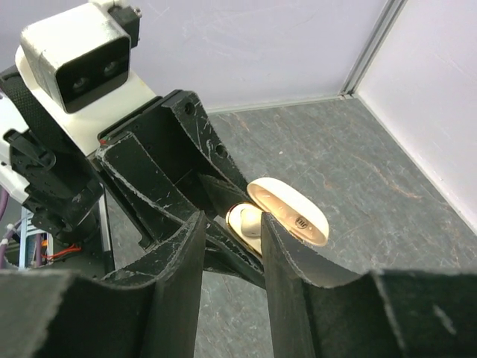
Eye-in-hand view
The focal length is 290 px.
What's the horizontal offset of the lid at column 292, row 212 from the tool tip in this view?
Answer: 3 cm to the right
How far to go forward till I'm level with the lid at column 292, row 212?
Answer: 1 cm
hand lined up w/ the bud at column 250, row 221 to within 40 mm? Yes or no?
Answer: yes
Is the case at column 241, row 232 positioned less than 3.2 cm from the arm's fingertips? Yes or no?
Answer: yes
